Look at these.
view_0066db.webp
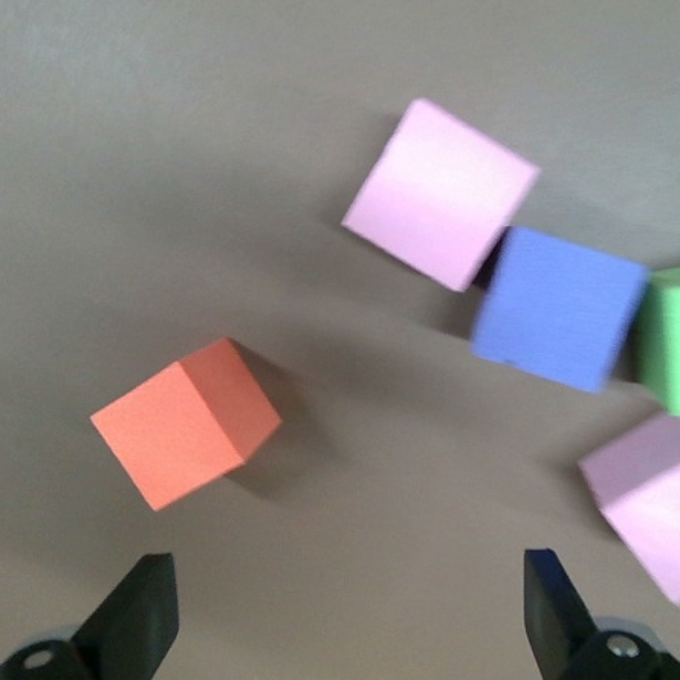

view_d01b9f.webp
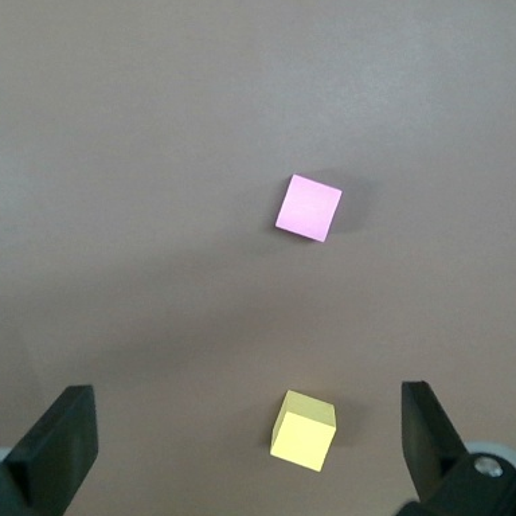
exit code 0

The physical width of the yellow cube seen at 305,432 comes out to 7 cm.
